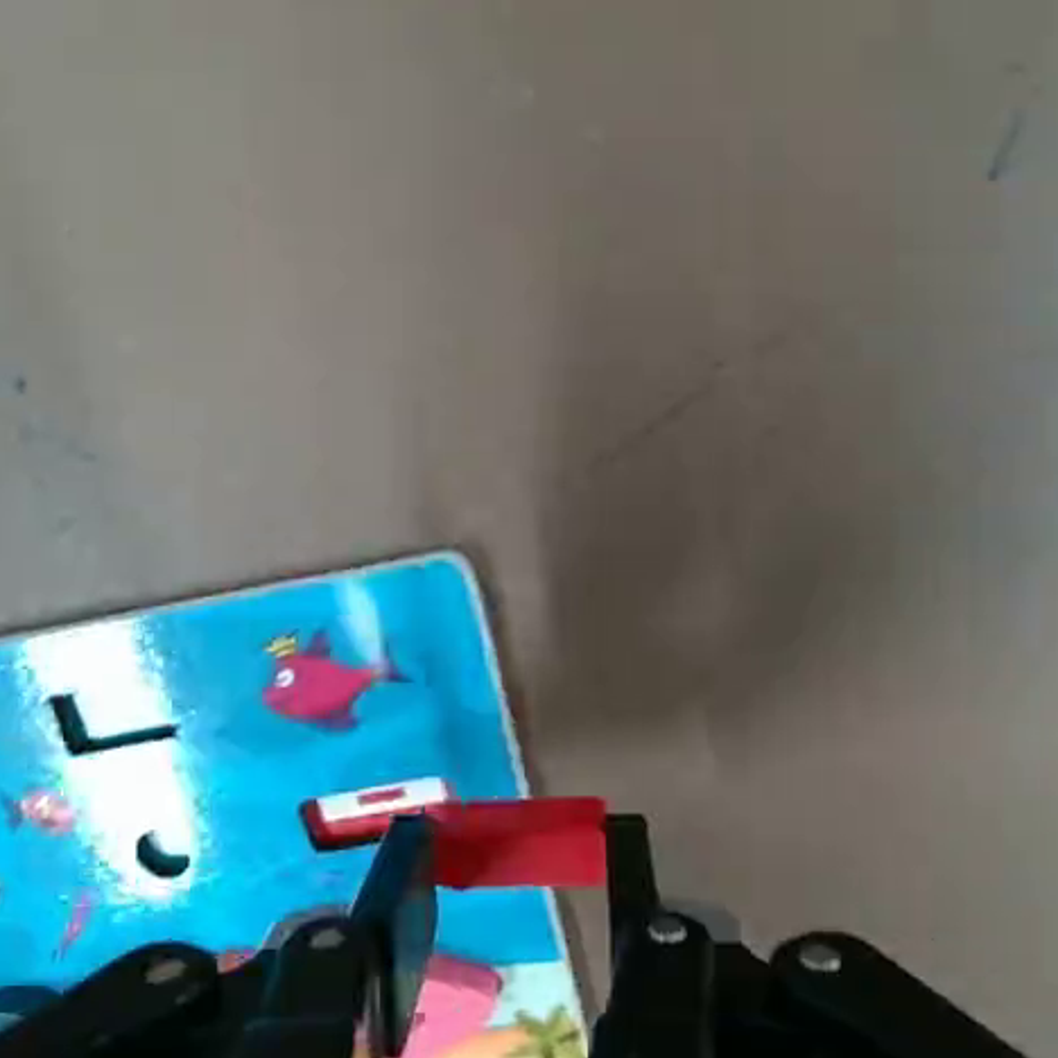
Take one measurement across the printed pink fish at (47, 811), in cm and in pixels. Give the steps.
Physical size ~ 1.4 cm
Opposite edges: (7, 811), (73, 811)
Apparent size = 73 - 7 = 66 px
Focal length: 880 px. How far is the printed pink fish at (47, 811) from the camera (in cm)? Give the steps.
Distance = focal length * physical size / apparent size = 880 * 1.4 / 66 = 18.7 cm
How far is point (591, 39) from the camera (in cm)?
15.6
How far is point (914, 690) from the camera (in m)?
0.186
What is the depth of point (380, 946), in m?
0.114
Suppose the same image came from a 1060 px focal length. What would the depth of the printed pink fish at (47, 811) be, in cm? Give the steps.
Distance = focal length * physical size / apparent size = 1060 * 1.4 / 66 = 22.5 cm
